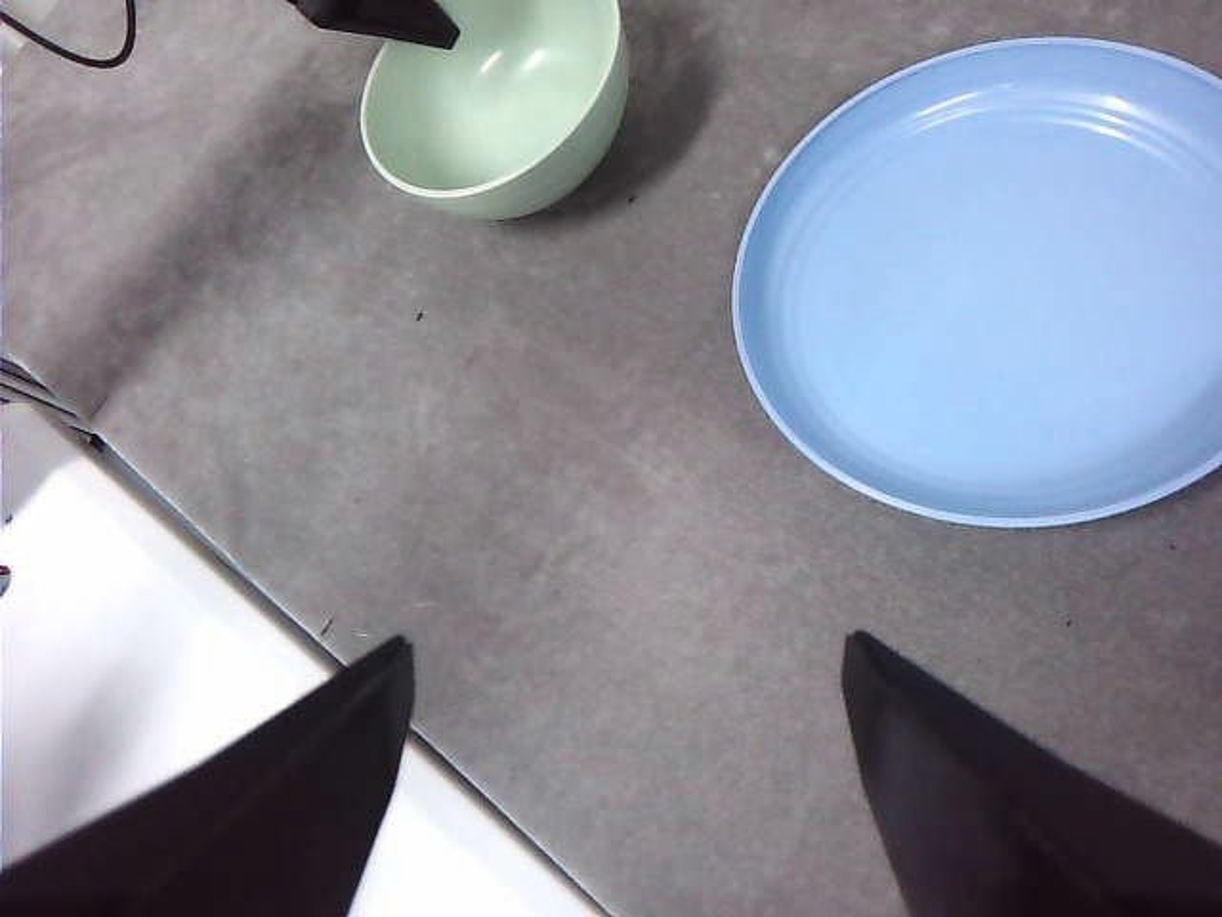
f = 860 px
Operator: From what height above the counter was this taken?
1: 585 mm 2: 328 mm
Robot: 2
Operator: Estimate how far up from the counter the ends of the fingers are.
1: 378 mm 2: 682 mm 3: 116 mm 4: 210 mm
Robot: 4
